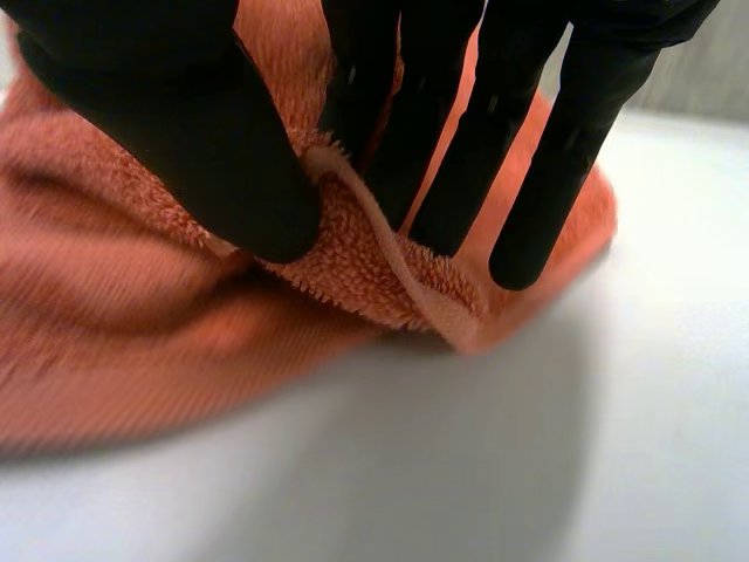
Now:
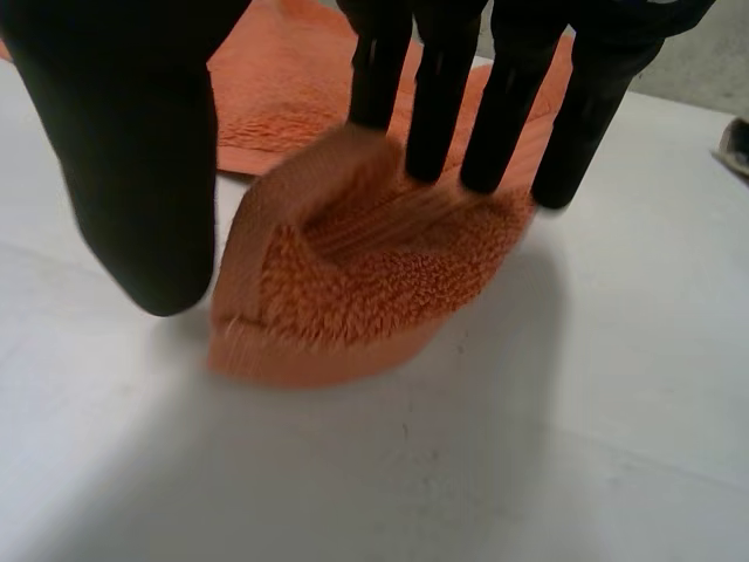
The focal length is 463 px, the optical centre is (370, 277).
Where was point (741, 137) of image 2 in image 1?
out of view
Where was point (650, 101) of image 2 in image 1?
out of view
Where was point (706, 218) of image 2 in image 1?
out of view
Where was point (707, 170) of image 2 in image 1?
out of view
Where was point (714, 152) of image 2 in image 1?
out of view
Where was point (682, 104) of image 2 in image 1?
out of view
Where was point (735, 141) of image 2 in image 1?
out of view
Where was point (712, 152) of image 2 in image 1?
out of view
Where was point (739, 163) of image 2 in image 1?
out of view
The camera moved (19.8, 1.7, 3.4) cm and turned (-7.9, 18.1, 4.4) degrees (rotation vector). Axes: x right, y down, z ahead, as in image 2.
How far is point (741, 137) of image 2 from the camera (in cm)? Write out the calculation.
Same point in image 1: out of view, so can't triangulate
Estimated depth ~ 30.7 cm
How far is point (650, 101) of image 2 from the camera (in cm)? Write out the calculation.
Same point in image 1: out of view, so can't triangulate
Estimated depth ~ 50.3 cm
